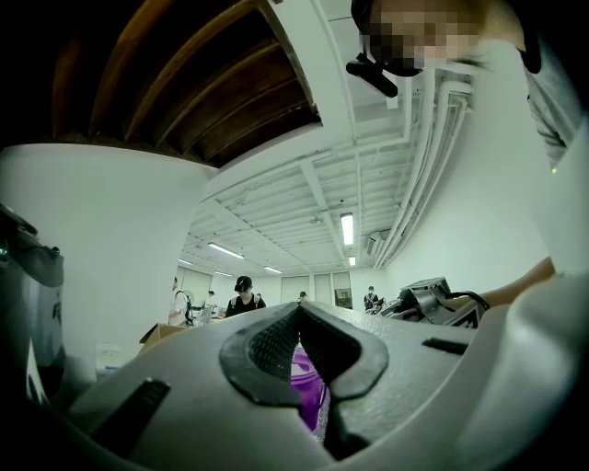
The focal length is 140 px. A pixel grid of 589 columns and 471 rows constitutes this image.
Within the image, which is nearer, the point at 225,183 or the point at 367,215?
the point at 225,183

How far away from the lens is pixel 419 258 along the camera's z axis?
2351 mm

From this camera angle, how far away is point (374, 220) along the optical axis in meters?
2.738

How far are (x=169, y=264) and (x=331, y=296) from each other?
4806mm

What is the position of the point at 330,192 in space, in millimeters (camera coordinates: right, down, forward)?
(537, -662, 2090)

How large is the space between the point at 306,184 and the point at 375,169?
0.967 m

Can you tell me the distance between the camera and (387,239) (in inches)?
109.09

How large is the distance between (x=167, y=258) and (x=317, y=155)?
1731mm

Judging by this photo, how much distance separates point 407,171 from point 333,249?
311.9 centimetres

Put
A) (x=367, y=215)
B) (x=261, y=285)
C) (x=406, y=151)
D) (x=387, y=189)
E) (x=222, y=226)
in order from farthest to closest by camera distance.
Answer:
1. (x=261, y=285)
2. (x=222, y=226)
3. (x=367, y=215)
4. (x=387, y=189)
5. (x=406, y=151)

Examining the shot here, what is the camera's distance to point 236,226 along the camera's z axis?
9.016 ft

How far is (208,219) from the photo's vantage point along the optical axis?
2672 mm

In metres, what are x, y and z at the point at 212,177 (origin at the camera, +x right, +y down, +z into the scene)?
(-1.036, -0.713, 1.485)

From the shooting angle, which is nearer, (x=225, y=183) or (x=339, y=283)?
(x=225, y=183)

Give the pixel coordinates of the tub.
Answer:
(309, 390)

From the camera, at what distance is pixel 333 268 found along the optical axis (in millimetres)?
4869

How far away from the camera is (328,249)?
4.216m

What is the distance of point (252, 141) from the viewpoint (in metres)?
1.274
